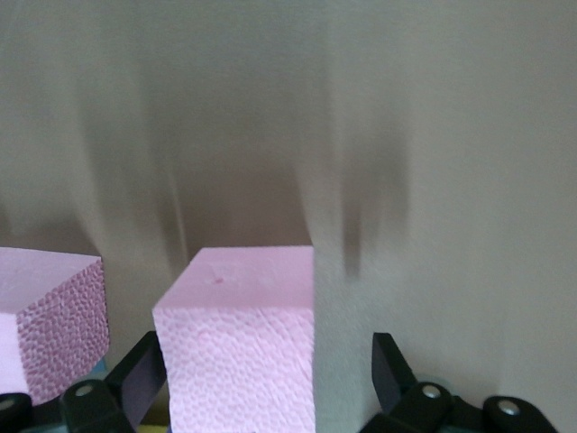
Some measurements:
Compute the depth of the surface at (513, 58) in camera coordinates. [cm] Answer in a sentence.
It's 15 cm away.
Tell me how far it is between the surface at (6, 152) and the surface at (497, 204). [cm] Answer in a sentence.
I get 25 cm.
depth of the surface at (35, 292)
[cm] Tell me briefly.
Maybe 15 cm.
In this picture, how far from the camera is the surface at (6, 152)? [cm] Answer in a sentence.
It's roughly 18 cm from the lens.
Given 8 cm, is the surface at (497, 204) nearer the camera than that? Yes or no?
no
